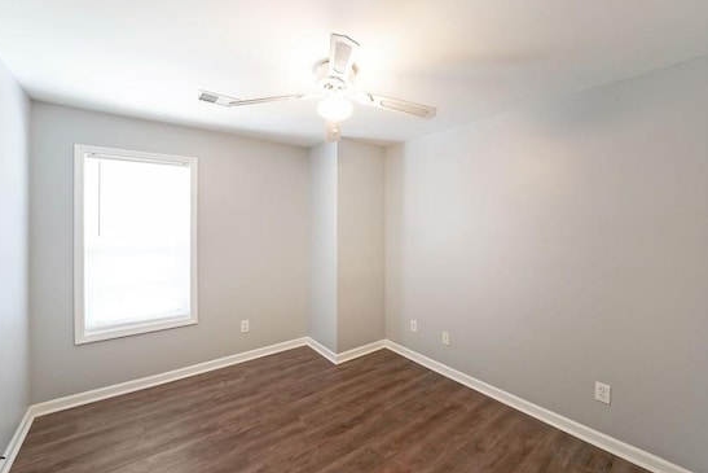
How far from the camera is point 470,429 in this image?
2.27 metres

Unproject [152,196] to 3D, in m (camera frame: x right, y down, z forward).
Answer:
(-1.87, -0.37, 2.74)

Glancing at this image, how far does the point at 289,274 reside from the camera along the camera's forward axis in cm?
362

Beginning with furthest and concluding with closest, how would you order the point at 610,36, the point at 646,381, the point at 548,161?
the point at 548,161 > the point at 646,381 > the point at 610,36

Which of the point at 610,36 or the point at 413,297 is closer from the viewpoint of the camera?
the point at 610,36

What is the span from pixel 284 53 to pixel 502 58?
1235 millimetres

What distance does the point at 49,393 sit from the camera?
231cm

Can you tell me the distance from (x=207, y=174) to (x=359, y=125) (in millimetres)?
1581

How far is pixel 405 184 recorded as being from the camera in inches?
136

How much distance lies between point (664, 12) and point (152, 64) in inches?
103

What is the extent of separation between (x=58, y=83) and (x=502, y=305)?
369cm

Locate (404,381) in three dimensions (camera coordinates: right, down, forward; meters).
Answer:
(0.47, 1.36, 2.92)

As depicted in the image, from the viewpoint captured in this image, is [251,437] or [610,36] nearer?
[610,36]

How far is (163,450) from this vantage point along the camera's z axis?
1.97m

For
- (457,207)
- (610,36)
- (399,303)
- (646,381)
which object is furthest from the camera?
(399,303)

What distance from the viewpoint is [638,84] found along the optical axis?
6.46 ft

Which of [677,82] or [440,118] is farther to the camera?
[440,118]

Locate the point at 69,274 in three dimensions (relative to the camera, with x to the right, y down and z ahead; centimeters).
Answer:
(-230, 30, 237)

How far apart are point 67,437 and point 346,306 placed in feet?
7.80

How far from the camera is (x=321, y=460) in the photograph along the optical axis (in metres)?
1.93

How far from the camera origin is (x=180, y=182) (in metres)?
2.88

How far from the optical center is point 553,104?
233 centimetres

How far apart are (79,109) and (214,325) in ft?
7.25
